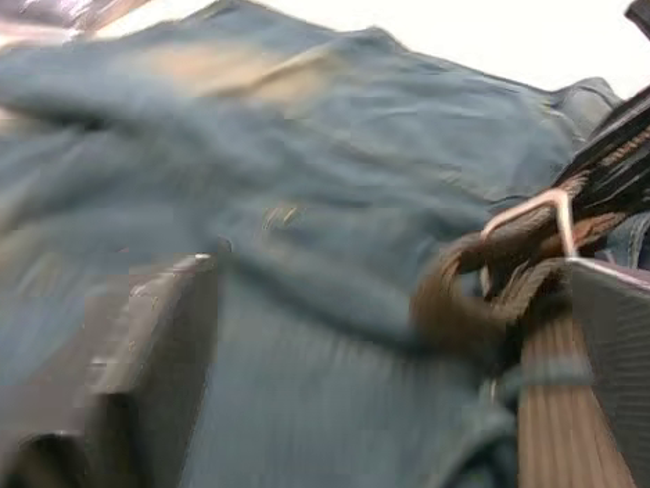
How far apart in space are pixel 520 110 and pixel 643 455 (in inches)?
13.54

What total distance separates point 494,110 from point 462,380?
0.245 meters

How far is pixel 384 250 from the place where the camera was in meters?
0.255

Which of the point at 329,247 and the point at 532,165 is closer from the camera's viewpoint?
the point at 329,247

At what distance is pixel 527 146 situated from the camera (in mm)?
342

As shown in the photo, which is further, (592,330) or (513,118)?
(513,118)

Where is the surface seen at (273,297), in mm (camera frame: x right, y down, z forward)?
(-22, 23, 237)

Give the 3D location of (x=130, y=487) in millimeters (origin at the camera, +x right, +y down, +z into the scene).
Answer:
(-23, 29, 65)

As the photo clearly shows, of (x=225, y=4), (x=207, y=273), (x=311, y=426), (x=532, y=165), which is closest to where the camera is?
(x=207, y=273)

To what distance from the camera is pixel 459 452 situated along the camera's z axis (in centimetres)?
17.5

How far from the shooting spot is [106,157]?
0.313m

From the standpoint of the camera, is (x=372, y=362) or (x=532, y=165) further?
(x=532, y=165)

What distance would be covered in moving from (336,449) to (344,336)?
5.1cm

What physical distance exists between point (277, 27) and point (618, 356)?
493 millimetres

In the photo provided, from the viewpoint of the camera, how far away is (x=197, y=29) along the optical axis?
1.677 ft

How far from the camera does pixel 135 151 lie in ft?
1.042

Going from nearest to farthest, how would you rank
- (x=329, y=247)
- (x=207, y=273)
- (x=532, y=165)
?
(x=207, y=273), (x=329, y=247), (x=532, y=165)

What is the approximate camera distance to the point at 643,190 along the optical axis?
0.214 meters

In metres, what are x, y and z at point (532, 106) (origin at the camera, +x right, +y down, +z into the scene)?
(0.149, -0.099, 0.389)

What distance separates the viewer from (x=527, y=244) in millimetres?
213

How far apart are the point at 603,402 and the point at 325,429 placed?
11.6 cm

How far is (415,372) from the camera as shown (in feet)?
0.674

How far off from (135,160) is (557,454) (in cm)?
26.0
